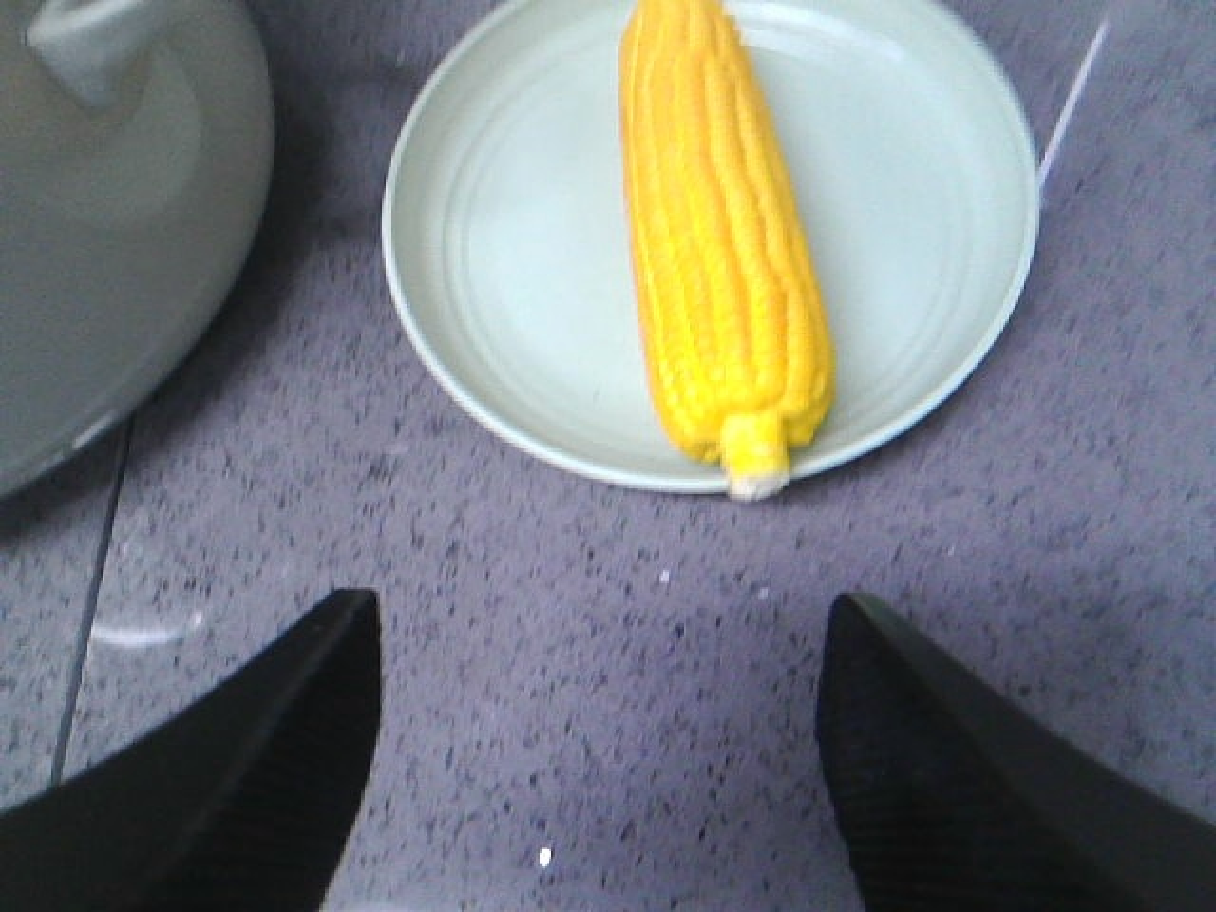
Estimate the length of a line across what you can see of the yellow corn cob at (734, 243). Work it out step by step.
True span: about 4.6 cm
Endpoints: (634, 258), (803, 233)
Apparent span = sqrt((803 - 634)^2 + (258 - 233)^2) = 171 px
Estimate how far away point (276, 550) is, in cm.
27.6
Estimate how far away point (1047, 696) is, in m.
0.241
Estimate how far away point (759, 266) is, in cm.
24.0
